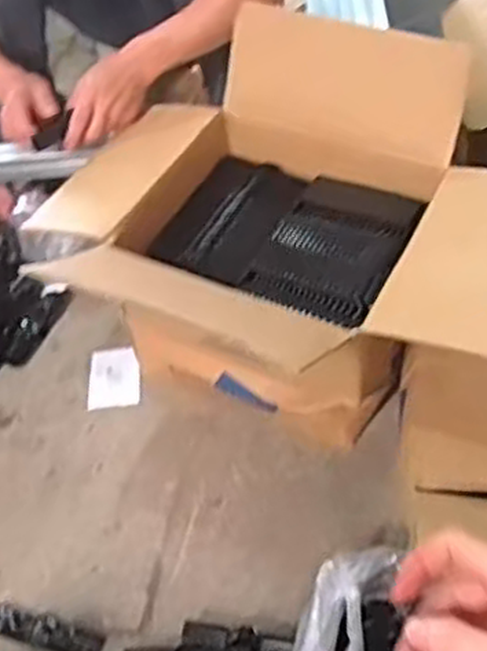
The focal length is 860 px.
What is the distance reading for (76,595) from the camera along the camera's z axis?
3.119 feet

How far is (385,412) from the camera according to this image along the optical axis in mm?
1059

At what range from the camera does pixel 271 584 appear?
0.941 m

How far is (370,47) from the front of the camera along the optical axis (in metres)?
0.966

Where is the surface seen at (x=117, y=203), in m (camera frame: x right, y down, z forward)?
(-0.148, -0.145, 1.008)

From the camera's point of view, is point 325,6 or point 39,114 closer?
point 39,114

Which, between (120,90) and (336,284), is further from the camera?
(120,90)

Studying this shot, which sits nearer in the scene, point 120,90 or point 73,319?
point 120,90

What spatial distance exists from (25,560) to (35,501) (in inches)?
3.07

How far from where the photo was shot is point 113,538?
99.8 cm

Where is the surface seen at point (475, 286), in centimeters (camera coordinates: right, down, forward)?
(23.1, -3.9, 84.6)

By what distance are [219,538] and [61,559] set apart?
17.8 centimetres

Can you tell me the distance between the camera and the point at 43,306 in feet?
4.012

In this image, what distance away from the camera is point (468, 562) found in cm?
46.6

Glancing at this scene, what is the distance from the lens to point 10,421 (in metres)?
1.136

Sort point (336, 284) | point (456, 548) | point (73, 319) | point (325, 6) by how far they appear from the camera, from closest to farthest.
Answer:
point (456, 548) < point (336, 284) < point (73, 319) < point (325, 6)

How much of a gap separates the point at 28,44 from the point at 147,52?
26.3 cm

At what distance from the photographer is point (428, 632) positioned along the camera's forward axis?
46.8cm

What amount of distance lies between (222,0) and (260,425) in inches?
21.19

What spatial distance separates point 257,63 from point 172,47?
12.9cm

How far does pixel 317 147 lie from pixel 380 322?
0.307 m

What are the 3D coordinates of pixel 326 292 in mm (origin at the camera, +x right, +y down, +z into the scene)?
(97, -39, 996)

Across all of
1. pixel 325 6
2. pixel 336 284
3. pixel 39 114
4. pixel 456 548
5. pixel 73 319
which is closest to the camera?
pixel 456 548
